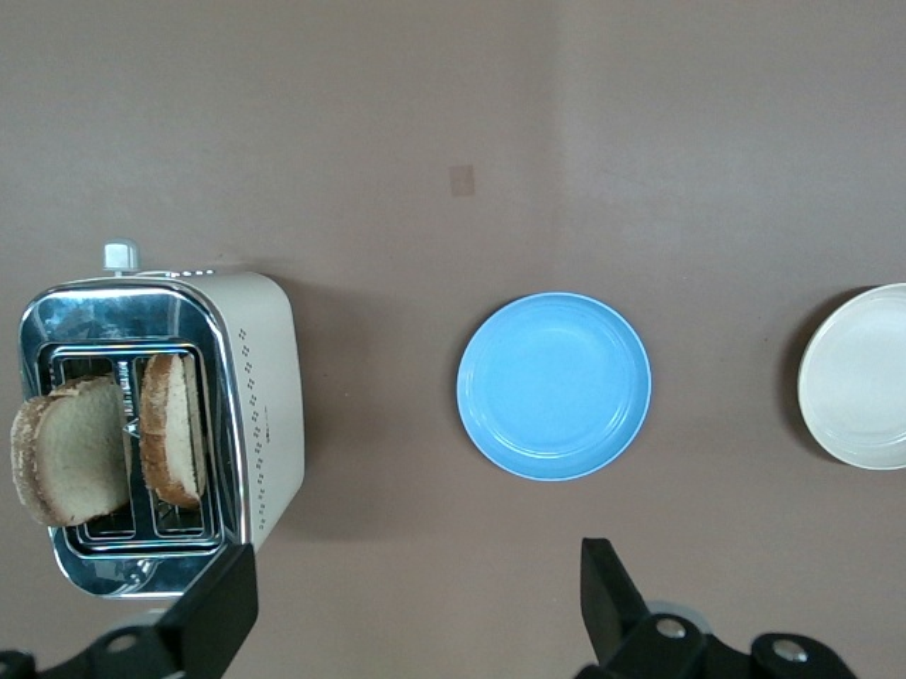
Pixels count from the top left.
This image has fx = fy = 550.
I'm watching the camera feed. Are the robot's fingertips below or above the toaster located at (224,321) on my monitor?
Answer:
The robot's fingertips appear below the toaster located at (224,321) in the photo.
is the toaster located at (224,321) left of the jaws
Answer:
Yes.
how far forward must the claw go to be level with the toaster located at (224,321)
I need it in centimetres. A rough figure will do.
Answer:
About 24 centimetres.
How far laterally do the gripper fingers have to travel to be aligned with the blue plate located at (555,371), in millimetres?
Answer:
About 111 millimetres right.
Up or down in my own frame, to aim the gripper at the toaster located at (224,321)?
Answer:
Move the gripper up.
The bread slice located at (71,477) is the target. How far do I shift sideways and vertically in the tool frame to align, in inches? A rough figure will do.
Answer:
Move 10 inches left and 2 inches down.
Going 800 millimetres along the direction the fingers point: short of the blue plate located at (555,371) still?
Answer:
No.
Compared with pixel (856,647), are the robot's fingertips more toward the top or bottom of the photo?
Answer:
The robot's fingertips are closer to the top edge than pixel (856,647).
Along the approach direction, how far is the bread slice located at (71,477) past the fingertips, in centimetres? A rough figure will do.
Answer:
Something like 21 centimetres.
